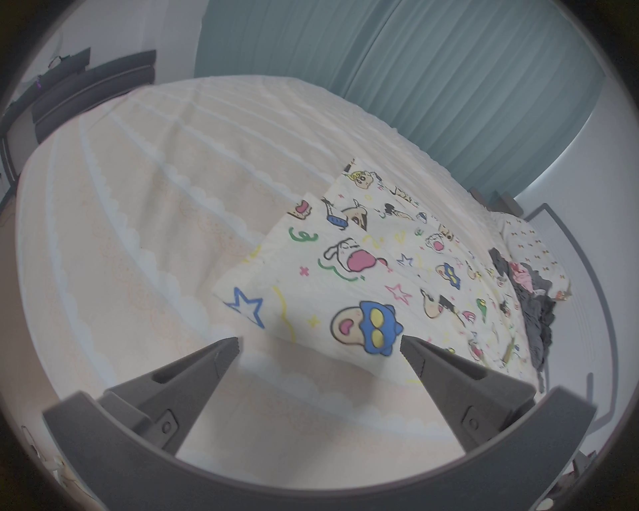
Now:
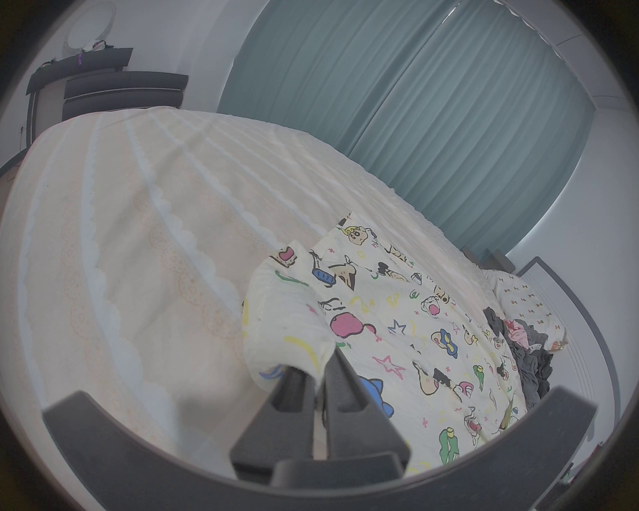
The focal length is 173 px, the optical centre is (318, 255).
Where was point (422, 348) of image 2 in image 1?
[427, 278]
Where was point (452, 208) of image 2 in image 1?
[459, 148]
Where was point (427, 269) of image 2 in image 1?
[432, 209]
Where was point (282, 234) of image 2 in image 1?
[294, 186]
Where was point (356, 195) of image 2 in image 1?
[358, 139]
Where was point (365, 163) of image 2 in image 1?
[363, 104]
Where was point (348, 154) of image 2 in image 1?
[344, 95]
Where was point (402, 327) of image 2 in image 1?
[410, 260]
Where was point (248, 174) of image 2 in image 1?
[249, 134]
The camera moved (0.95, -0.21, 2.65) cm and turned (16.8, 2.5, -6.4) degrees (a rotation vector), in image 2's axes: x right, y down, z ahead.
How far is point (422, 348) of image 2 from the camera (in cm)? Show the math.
Same point in image 1: (427, 278)
Lens distortion: too large to triangulate
Depth by eye ≈ 15.6 cm
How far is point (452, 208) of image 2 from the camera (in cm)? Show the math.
Same point in image 1: (459, 148)
Lens distortion: too large to triangulate
Depth by eye ≈ 116.3 cm
